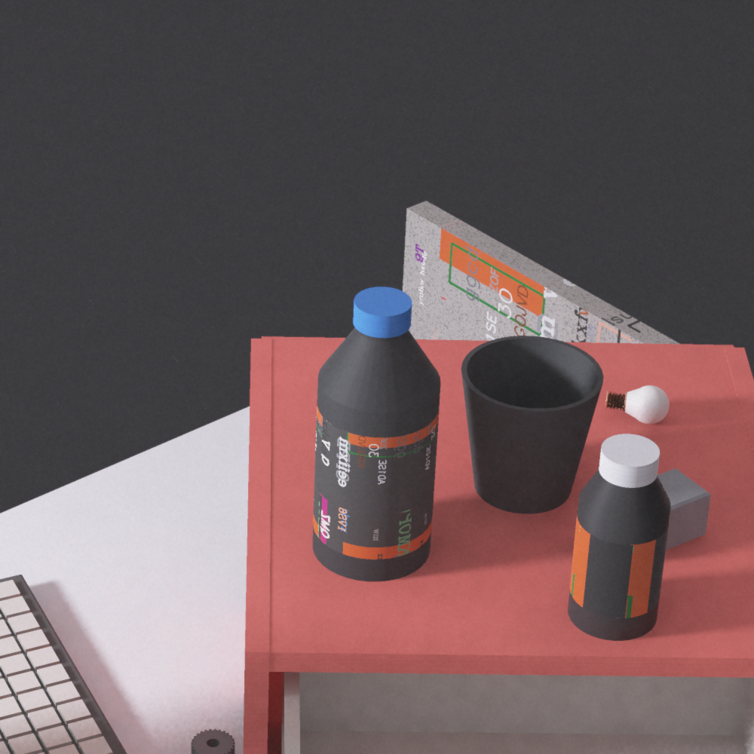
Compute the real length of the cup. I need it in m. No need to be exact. 0.1
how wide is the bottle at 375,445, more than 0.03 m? yep
